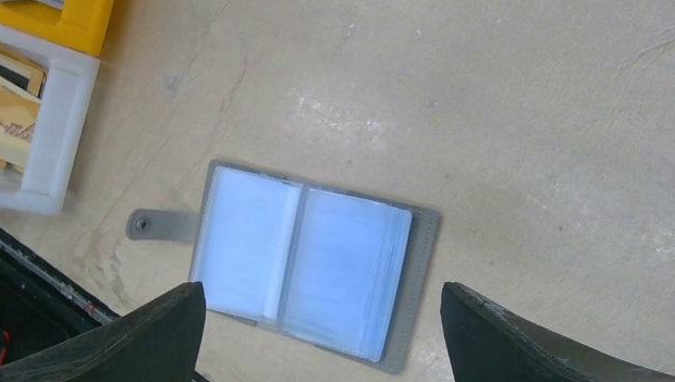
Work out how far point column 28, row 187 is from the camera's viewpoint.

33.2 cm.

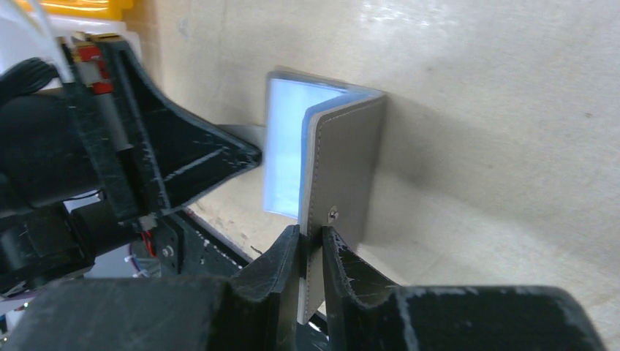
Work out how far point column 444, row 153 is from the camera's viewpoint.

16.6 cm.

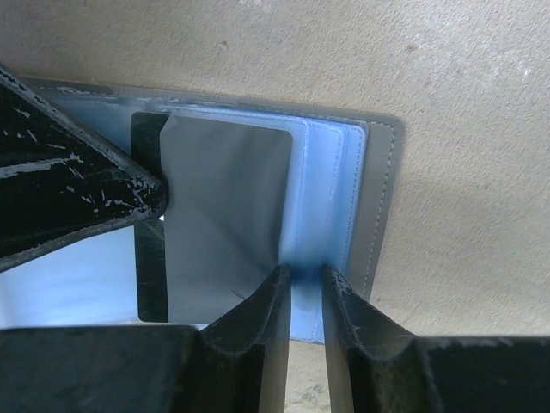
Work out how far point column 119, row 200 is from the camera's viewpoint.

12.3 cm.

